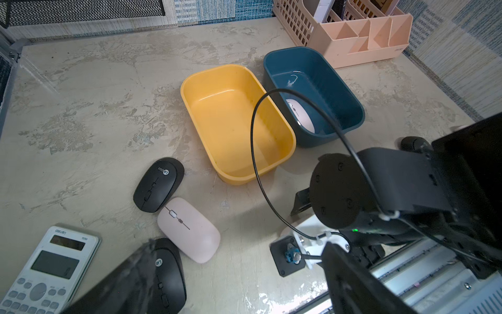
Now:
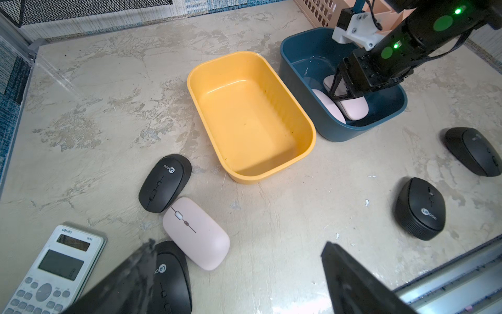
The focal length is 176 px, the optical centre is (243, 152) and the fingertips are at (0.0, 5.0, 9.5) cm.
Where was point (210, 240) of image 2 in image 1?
[202, 236]
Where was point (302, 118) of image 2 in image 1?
[284, 125]
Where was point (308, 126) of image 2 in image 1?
[289, 133]
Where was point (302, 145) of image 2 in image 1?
[284, 150]
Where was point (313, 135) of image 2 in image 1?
[293, 141]
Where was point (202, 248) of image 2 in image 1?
[195, 243]
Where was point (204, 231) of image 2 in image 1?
[197, 228]
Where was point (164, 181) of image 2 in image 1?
[159, 183]
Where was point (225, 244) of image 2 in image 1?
[216, 239]
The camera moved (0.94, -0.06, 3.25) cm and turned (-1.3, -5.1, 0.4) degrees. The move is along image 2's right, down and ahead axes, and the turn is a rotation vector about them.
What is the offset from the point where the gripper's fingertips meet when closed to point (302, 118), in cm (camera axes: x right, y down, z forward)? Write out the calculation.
Same point in image 1: (284, 125)
Lens distortion: small
With the camera's turn undone = (284, 125) rotated by (1.3, 5.1, -0.4) degrees = (301, 120)
Shift in y = 120 − 118 = 2 px, too small to triangulate
Depth ≈ 29.6 cm
Right of the camera ≈ 9.9 cm
Down from the camera ≈ -5.4 cm
From the fingertips = (right, down, depth) − fingertips = (9.9, -5.4, 29.6) − (0.0, 5.0, 9.5) = (9.9, -10.4, 20.1) cm
Between the fingers? no
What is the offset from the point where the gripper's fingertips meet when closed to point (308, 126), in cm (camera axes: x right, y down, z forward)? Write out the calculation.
Same point in image 1: (289, 133)
Lens distortion: small
With the camera's turn undone = (289, 133) rotated by (1.3, 5.1, -0.4) degrees = (306, 128)
Shift in x = 306 − 308 = -2 px, too small to triangulate
Depth ≈ 28.7 cm
Right of the camera ≈ 10.6 cm
Down from the camera ≈ -4.0 cm
From the fingertips = (right, down, depth) − fingertips = (10.6, -4.0, 28.7) − (0.0, 5.0, 9.5) = (10.6, -9.0, 19.2) cm
Between the fingers? no
